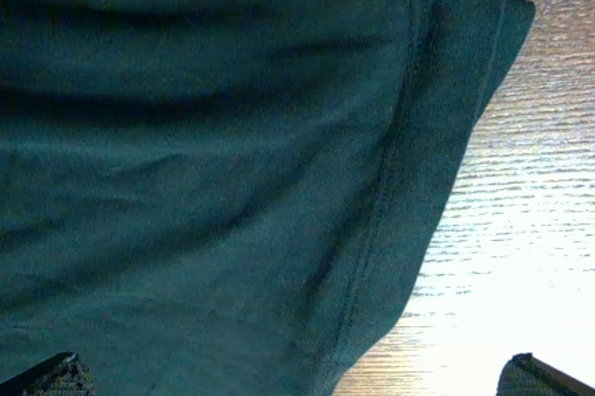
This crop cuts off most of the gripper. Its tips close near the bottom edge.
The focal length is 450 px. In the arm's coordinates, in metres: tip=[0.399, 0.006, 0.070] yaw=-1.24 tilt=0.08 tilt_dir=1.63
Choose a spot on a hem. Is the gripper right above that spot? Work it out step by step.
Hem: at (385, 245)
Where the gripper would land: (308, 226)
Gap right in the picture: about 0.029 m
Gap up in the picture: about -0.007 m
Picture right, in the arm's axes = (cos(yaw), sin(yaw)) = (cos(-1.24), sin(-1.24)) = (0.325, -0.946)
Picture up, in the arm's axes = (-sin(yaw), cos(yaw)) = (0.946, 0.325)
Move = gap right * picture right + gap up * picture up = 0.029 * (0.325, -0.946) + (-0.007) * (0.946, 0.325) = (0.003, -0.030) m
Target = tip + move = (0.399, 0.006) + (0.003, -0.030) = (0.402, -0.024) m
Distance to move = sqrt(0.003^2 + (-0.030)^2) = 0.030 m
Lined up (within 0.02 m)? 0.030 >= 0.02, so no
